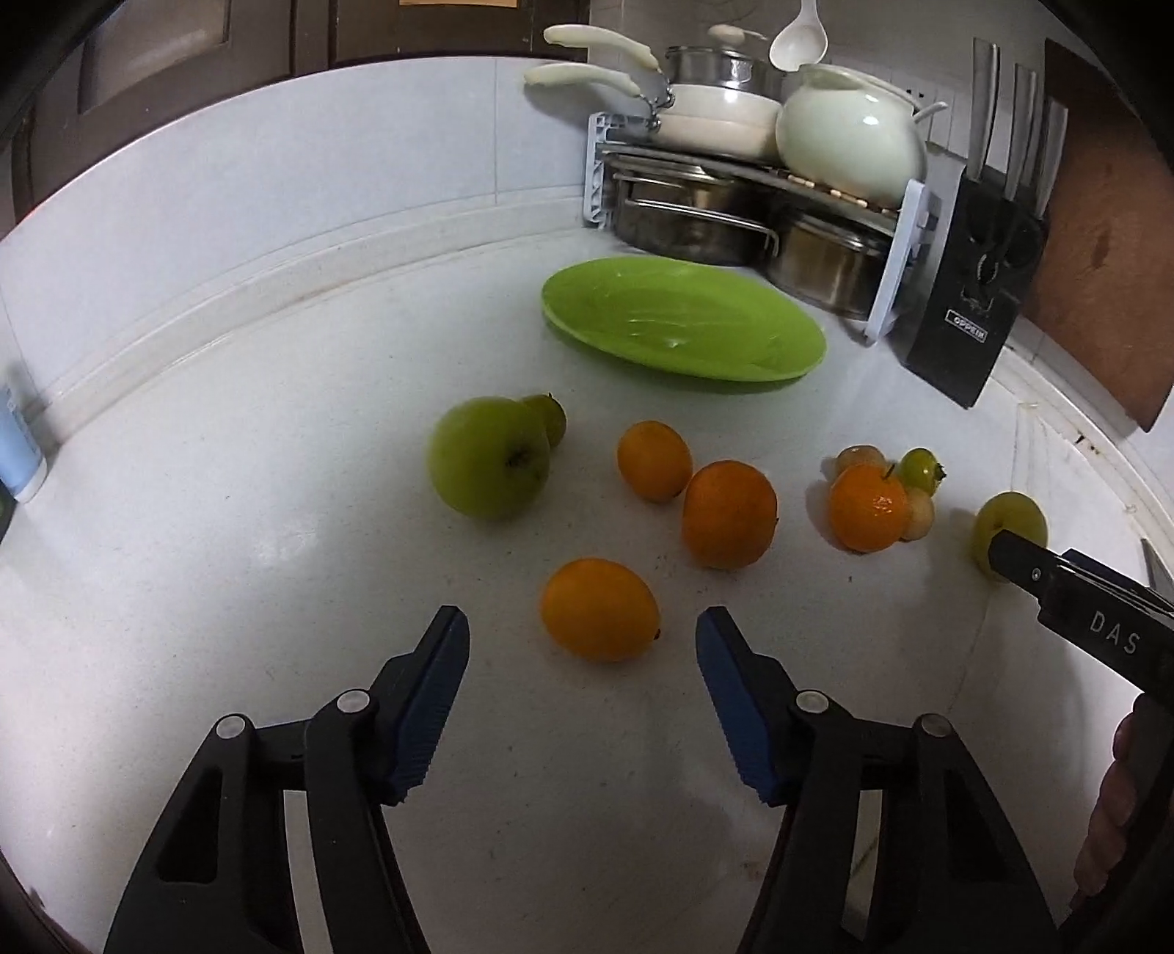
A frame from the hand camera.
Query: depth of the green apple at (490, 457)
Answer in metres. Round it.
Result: 0.16m
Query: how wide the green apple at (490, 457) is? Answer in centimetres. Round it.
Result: 5cm
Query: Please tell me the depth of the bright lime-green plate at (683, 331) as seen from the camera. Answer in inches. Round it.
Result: 12in
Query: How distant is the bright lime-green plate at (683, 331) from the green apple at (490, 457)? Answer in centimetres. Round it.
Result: 22cm
